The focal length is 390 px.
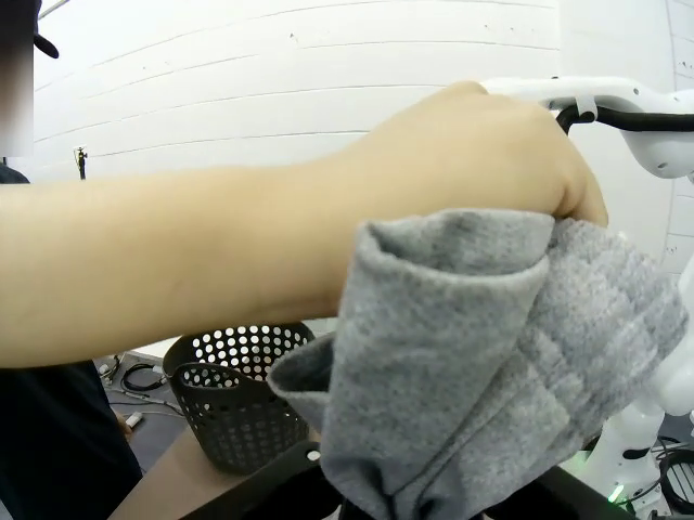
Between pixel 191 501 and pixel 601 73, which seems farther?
pixel 601 73

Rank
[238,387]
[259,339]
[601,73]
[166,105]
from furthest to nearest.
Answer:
[166,105], [601,73], [259,339], [238,387]

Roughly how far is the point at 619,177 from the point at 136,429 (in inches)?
106.32

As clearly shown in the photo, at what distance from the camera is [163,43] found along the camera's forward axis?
1646 millimetres

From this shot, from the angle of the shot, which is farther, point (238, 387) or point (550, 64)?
point (550, 64)

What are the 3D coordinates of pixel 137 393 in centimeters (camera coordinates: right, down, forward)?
(-128.3, 78.9, 208.8)

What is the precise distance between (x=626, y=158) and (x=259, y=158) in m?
1.632

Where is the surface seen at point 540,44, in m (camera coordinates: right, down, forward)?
(0.827, -0.938, 1.335)

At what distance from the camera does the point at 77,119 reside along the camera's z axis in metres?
1.856

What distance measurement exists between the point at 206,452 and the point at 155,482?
0.357 feet

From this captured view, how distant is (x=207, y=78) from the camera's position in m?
1.660

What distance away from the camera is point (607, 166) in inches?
53.55

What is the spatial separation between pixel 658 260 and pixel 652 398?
1364 millimetres

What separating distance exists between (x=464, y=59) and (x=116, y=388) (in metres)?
2.688

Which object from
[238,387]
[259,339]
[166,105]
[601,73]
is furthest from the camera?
[166,105]

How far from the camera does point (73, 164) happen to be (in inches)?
76.47

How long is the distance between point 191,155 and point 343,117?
769mm

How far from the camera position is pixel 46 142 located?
195.6 centimetres

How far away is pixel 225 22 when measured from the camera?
1570 mm

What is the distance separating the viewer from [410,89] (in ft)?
4.981

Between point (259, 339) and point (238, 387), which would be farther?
point (259, 339)

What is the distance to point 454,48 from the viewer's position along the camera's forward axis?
1430 mm

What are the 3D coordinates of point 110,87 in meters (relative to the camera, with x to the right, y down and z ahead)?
(-1.324, -1.002, 1.761)
